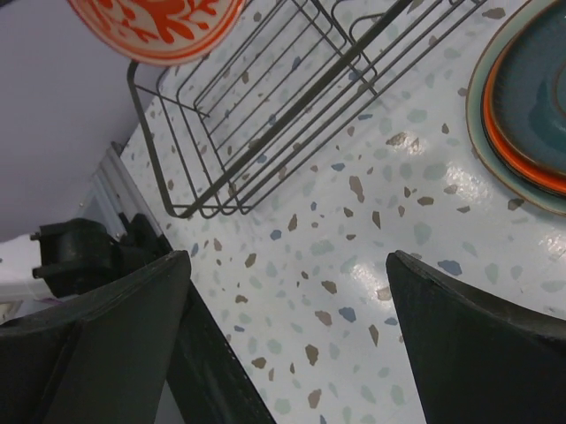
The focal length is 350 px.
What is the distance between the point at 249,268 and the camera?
41.1 cm

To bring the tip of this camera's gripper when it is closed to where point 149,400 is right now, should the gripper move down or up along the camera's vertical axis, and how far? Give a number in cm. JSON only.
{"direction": "down", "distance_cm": 4.0}

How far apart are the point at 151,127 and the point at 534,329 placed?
0.625 meters

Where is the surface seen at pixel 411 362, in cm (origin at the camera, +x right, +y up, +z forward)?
(4.3, -5.2, 12.3)

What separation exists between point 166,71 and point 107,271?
37.4cm

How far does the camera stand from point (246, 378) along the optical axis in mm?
383

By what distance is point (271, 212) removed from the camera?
40.8cm

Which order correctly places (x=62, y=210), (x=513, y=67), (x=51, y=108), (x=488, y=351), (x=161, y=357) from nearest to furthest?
(x=488, y=351) < (x=161, y=357) < (x=513, y=67) < (x=51, y=108) < (x=62, y=210)

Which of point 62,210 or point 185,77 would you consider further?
point 62,210

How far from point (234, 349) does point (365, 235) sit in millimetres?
204

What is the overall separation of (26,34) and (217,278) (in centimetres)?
43.9

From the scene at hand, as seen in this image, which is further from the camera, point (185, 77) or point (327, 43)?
point (185, 77)

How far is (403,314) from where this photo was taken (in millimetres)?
130

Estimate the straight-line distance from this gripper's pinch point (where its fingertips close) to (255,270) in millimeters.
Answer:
264

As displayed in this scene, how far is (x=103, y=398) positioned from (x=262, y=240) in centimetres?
32.6

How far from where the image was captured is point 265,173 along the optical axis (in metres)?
0.424

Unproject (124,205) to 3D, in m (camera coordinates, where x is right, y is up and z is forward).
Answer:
(-0.284, 0.021, 0.593)

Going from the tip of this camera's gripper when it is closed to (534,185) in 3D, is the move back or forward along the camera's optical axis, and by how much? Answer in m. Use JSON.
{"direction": "forward", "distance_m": 0.089}

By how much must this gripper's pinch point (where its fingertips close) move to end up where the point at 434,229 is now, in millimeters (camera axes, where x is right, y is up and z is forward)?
(126, 8, 150)

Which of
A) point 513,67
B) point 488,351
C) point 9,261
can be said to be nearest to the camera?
point 488,351

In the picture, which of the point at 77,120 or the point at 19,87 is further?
the point at 77,120

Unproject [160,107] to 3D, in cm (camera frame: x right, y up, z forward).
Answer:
(-22.1, 18.8, 59.1)

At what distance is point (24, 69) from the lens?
1.667ft

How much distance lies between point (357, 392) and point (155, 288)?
0.263m

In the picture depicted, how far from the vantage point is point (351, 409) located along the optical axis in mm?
312

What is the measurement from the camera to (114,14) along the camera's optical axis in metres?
0.159

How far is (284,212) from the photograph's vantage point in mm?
397
